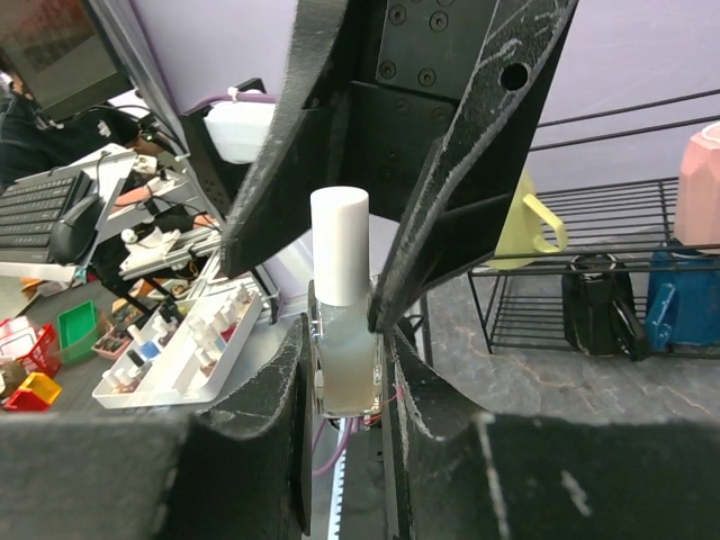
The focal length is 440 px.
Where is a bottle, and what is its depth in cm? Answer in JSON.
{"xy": [149, 349], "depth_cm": 88.2}
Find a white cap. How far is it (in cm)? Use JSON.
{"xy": [339, 208], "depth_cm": 11.3}
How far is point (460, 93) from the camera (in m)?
0.155
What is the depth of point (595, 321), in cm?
51.2
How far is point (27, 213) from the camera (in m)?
0.685
